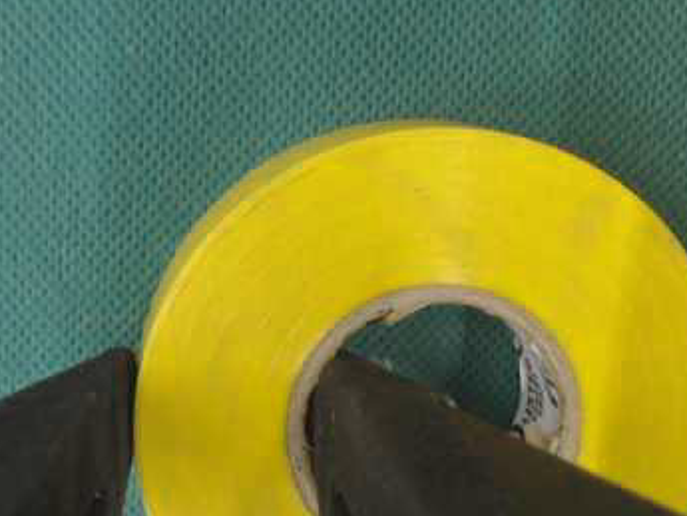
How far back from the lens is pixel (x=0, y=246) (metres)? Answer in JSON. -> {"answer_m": 0.162}
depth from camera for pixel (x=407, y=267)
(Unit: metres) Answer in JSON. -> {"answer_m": 0.152}
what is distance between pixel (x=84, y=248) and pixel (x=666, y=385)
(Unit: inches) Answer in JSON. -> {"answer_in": 2.9}
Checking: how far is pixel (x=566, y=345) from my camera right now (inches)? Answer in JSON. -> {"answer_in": 6.2}
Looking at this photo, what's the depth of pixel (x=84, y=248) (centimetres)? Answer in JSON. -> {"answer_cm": 16.4}
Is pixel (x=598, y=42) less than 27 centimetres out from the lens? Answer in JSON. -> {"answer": true}
